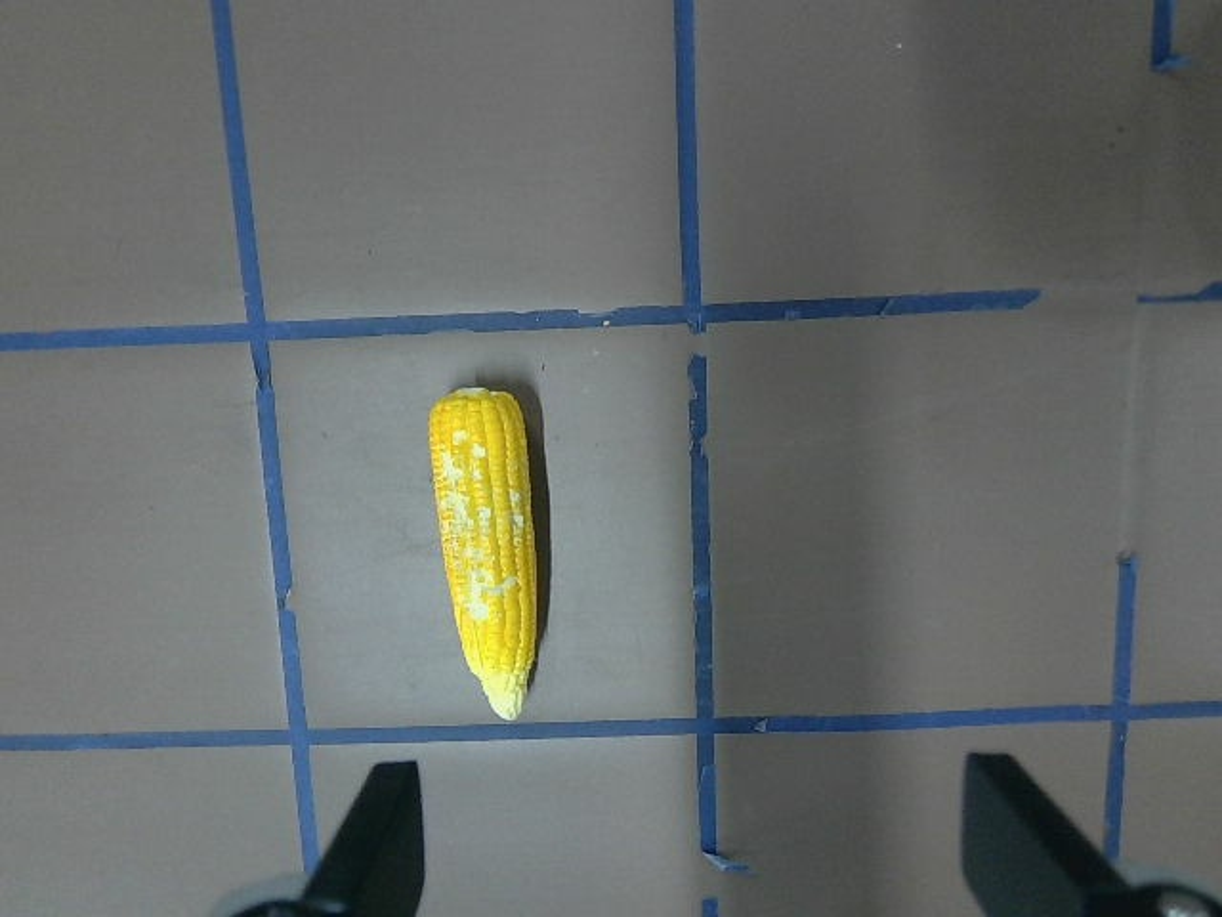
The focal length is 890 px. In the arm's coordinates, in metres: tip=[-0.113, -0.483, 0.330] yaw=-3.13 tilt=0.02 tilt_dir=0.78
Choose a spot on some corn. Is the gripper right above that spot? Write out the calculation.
Corn: pixel (478, 430)
Going straight down, the gripper lands at: (650, 488)
Gap right in the image ≈ -0.087 m
Gap up in the image ≈ 0.038 m
Image right, in the arm's axes = (cos(yaw), sin(yaw)) = (cos(-3.13), sin(-3.13)) = (-1.000, -0.012)
Image up, in the arm's axes = (-sin(yaw), cos(yaw)) = (0.012, -1.000)
Move = gap right × image right + gap up × image up = -0.087 × (-1.000, -0.012) + 0.038 × (0.012, -1.000) = (0.087, -0.037) m
Goal = tip + move = (-0.113, -0.483) + (0.087, -0.037) = (-0.026, -0.520) m
Distance to move = √(0.087² + (-0.037)²) = 0.095 m
Lined up (within 0.02 m)? 0.095 ≥ 0.02, so no
